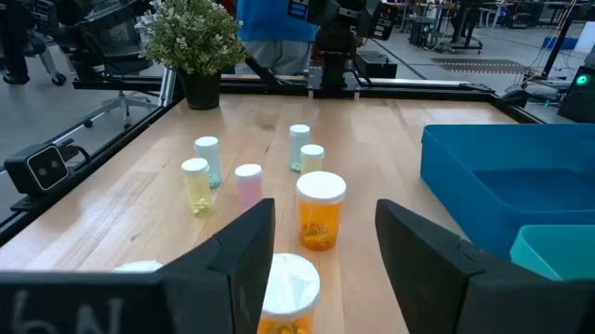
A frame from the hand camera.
Which has fewer pixel columns between it and the image's left edge: the bottle at (195, 166) or the white cap at (321, 186)?
=> The bottle.
To close the gap between the bottle at (195, 166) and the white cap at (321, 186) by moving only the white cap at (321, 186), which way should the arm slide it in the image, right or left?
=> Left.
Suppose the blue bin at (509, 173) gets nudged to the left in the picture; would it end up more centred?
=> Yes.
